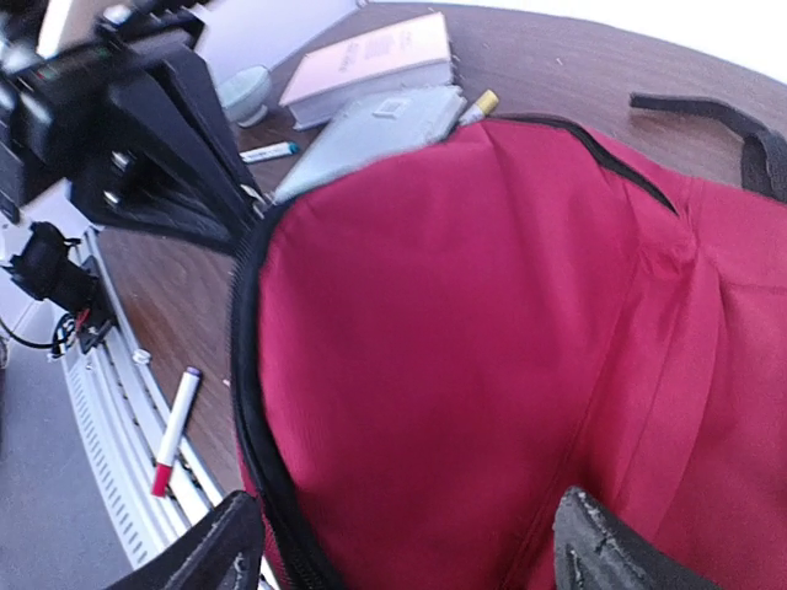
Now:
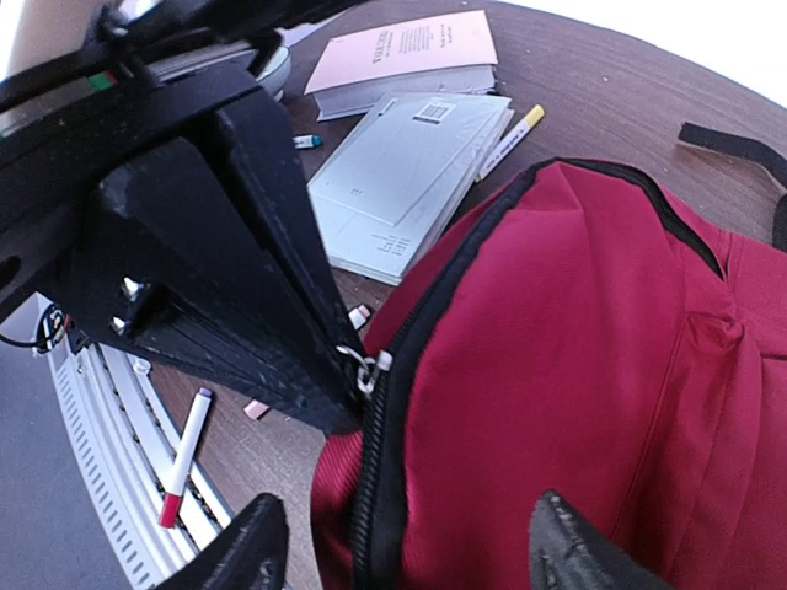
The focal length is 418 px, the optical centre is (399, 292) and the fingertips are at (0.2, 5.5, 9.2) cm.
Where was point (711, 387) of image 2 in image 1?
[665, 308]
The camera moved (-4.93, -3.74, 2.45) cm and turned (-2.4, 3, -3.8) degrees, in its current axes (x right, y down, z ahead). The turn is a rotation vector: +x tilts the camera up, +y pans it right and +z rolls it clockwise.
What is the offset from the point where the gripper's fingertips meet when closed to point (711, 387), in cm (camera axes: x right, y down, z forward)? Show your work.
In image 1: (665, 308)
Lens distortion: too large to triangulate
Depth by eye ≈ 19.0 cm
Right of the camera ≈ 18.0 cm
Down from the camera ≈ 5.5 cm
Offset = (right, down, depth) − fingertips = (18.0, 5.5, 19.0) − (0.2, 5.5, 9.2) = (17.8, 0.0, 9.8) cm
Between the fingers? no
